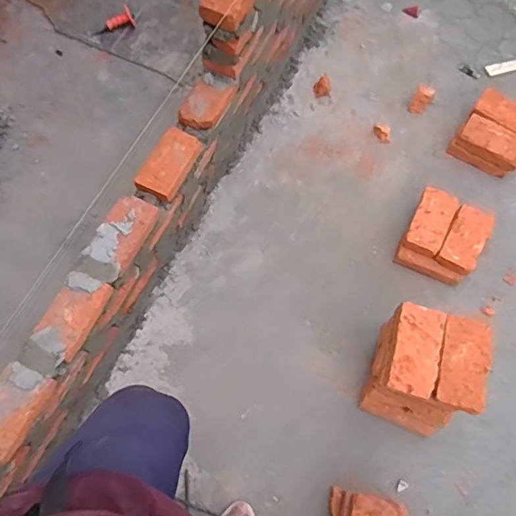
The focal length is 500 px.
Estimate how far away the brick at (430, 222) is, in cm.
147.0
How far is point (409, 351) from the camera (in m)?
1.112
